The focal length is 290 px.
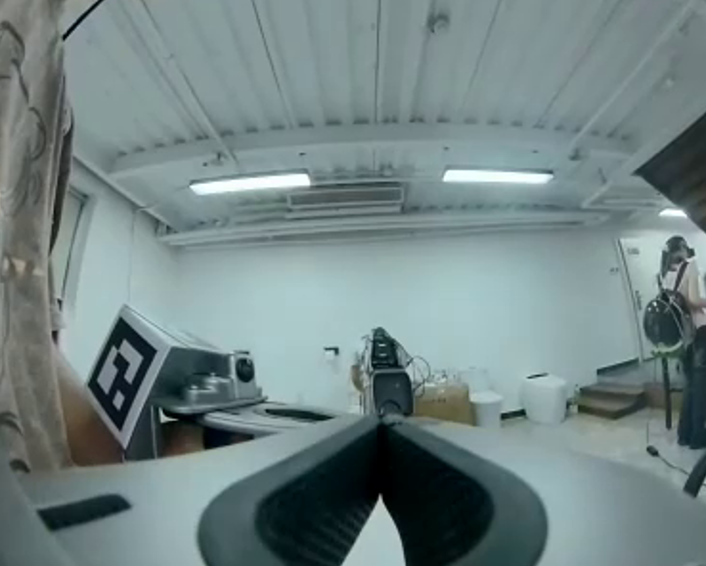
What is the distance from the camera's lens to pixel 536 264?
3.525 meters

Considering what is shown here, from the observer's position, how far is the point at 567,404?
285.4 cm

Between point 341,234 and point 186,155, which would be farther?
point 341,234

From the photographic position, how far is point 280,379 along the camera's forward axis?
347.7cm

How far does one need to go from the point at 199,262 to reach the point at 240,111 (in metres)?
2.451

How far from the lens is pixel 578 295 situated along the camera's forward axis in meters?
3.385

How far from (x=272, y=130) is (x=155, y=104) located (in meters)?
0.994

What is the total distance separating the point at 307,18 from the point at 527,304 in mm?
3822

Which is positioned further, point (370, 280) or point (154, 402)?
point (370, 280)

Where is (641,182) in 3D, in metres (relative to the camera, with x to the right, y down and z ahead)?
(3.593, -1.239, 2.478)

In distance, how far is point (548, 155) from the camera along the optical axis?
2550mm

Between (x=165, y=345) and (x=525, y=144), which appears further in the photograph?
(x=525, y=144)

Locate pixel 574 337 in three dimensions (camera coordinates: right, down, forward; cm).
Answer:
(300.6, 78.1, 326.8)

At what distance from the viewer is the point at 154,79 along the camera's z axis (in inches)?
63.88

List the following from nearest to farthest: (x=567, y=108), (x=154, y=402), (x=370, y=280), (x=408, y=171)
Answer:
(x=154, y=402) < (x=567, y=108) < (x=408, y=171) < (x=370, y=280)

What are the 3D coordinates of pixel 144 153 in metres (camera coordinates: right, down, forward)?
(-2.025, -1.207, 2.330)

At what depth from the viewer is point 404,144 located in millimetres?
2261

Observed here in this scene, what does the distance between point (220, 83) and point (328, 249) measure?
235.8cm

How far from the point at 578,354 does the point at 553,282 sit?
3.519 feet

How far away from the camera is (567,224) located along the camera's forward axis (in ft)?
11.869

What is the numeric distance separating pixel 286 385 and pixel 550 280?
377.1cm

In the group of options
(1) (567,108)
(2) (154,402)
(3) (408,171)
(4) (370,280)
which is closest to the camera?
(2) (154,402)

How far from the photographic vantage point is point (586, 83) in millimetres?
1594
